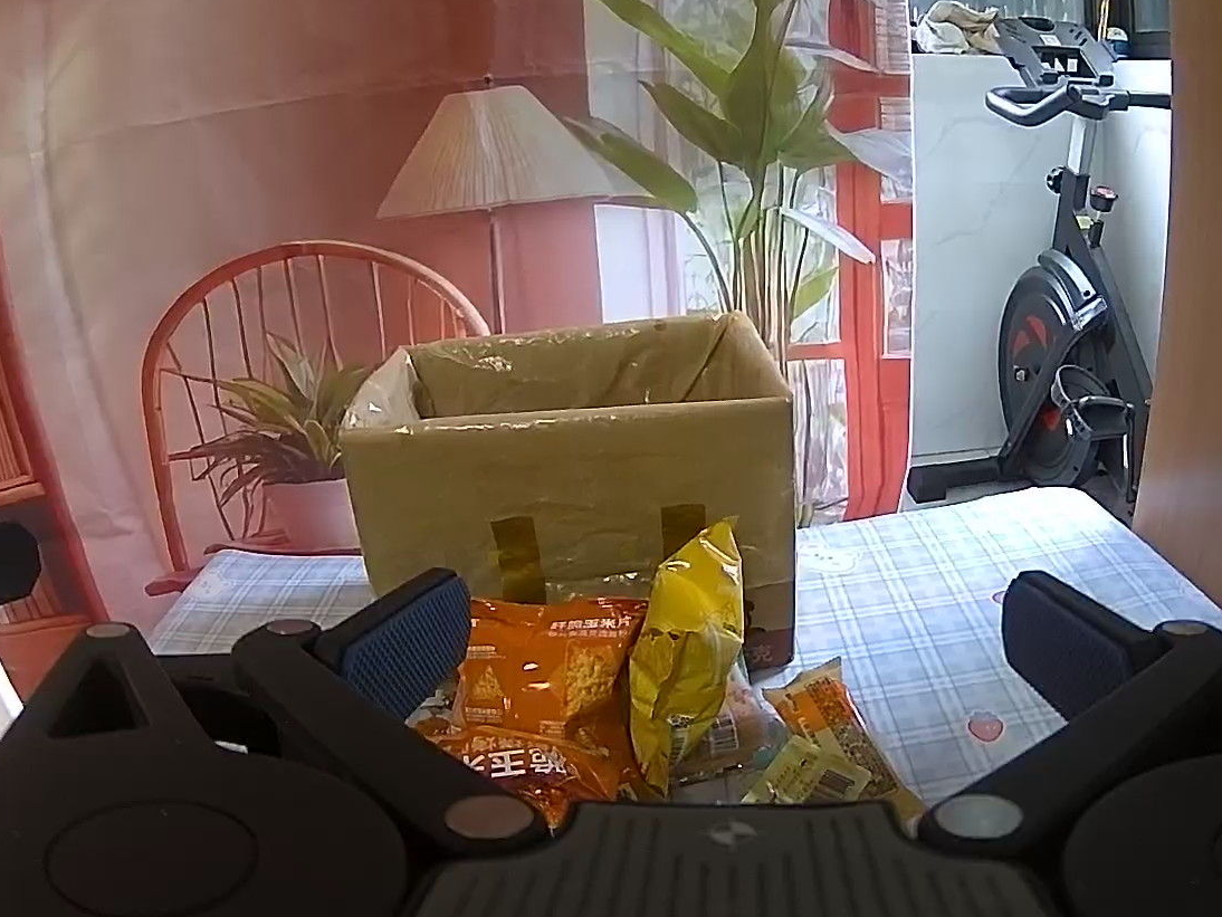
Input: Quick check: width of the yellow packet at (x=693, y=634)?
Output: 5.5 cm
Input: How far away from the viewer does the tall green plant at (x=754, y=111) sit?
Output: 89.1 cm
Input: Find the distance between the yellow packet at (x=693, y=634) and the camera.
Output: 44.3 cm
